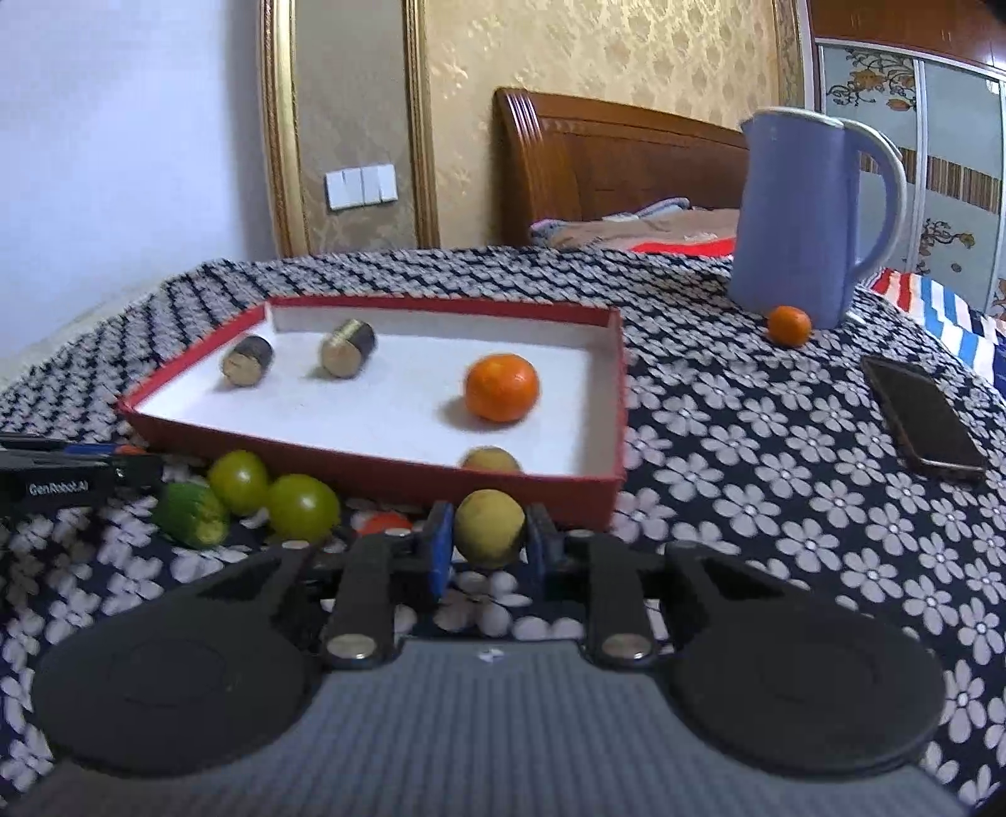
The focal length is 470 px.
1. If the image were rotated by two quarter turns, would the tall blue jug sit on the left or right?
left
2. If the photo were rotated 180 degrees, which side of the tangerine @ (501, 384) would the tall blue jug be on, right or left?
left
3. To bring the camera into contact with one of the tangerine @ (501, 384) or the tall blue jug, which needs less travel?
the tangerine
